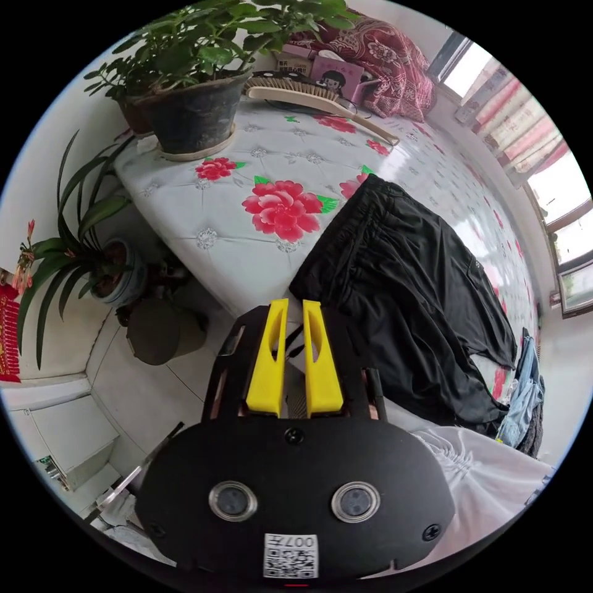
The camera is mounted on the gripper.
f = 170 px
Which sits further from the lens, pixel 310,276 or pixel 193,309?
Answer: pixel 193,309
Which sits further from the lens, pixel 169,313 or pixel 371,186?
Answer: pixel 169,313
Which sits further from the lens, pixel 217,412 or pixel 157,215?
Answer: pixel 157,215
Pixel 369,267 is how far from the camera? Roughly is fine. Spell it out.
Answer: twenty-five centimetres
